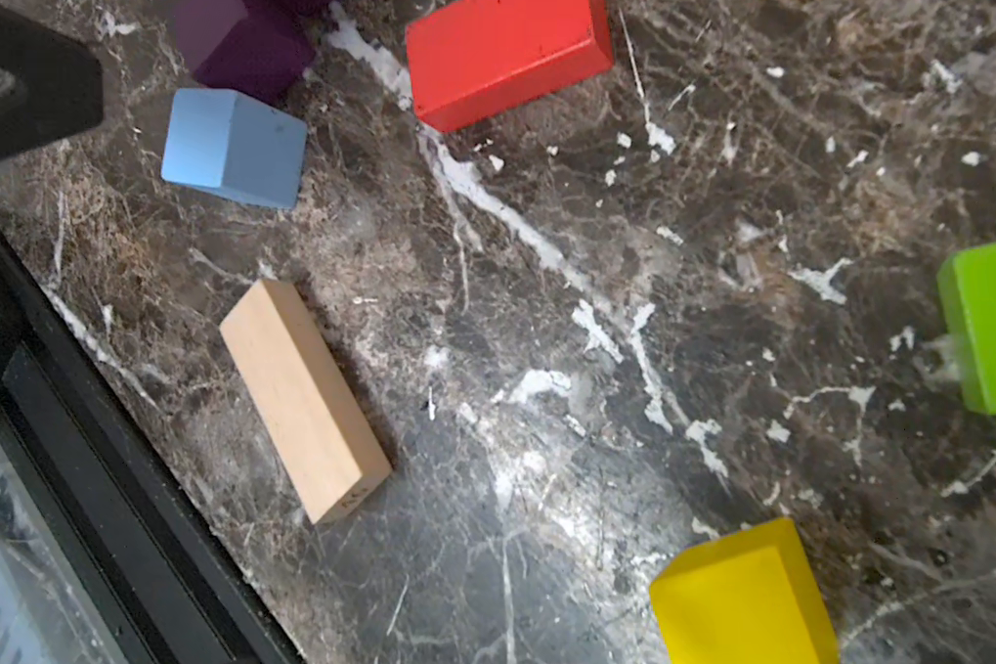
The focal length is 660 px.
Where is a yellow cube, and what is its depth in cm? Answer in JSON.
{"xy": [741, 614], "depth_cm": 13.5}
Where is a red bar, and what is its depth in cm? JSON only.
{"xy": [520, 40], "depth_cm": 18.6}
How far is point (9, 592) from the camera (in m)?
0.27
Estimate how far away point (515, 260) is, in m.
0.20
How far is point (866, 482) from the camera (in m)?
0.16
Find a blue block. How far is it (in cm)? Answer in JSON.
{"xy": [233, 142], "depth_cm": 21.0}
